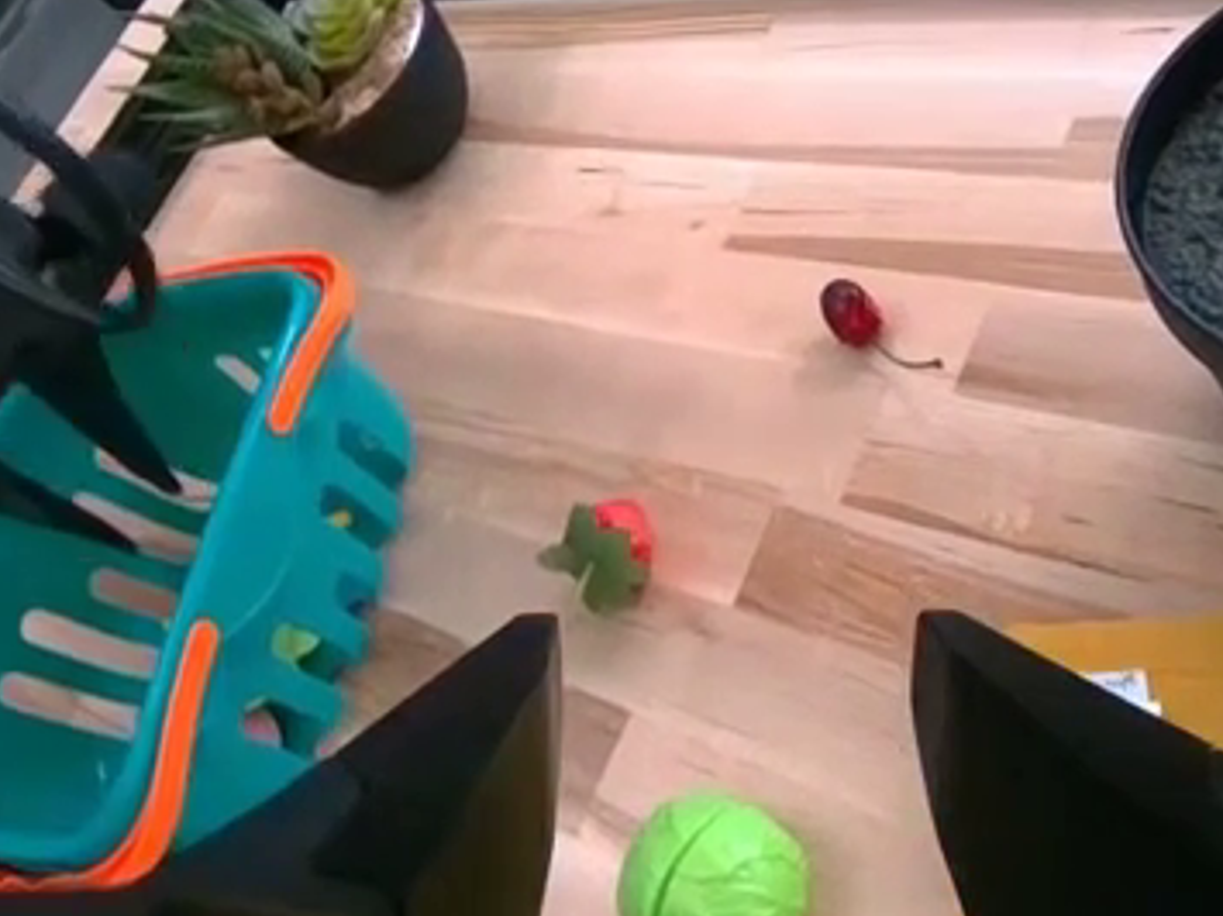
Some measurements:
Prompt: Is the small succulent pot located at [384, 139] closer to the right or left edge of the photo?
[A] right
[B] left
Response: B

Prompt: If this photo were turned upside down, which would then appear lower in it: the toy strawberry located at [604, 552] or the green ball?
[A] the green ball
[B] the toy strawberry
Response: B

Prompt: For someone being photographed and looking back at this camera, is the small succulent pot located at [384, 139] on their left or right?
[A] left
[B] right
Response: B

